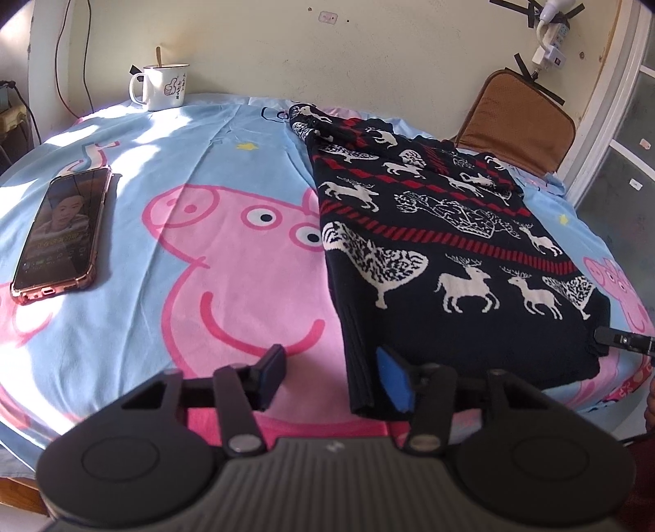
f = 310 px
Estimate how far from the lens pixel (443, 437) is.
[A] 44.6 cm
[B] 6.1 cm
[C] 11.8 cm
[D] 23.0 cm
B
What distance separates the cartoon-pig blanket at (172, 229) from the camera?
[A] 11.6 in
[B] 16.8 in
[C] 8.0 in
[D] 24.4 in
C
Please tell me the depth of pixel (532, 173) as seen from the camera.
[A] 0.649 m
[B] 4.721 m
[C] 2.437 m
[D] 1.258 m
A
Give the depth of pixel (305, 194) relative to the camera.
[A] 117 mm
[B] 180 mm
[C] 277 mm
C
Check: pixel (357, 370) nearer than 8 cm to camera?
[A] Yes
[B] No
B
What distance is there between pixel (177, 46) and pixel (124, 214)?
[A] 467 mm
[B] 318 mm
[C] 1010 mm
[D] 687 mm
A
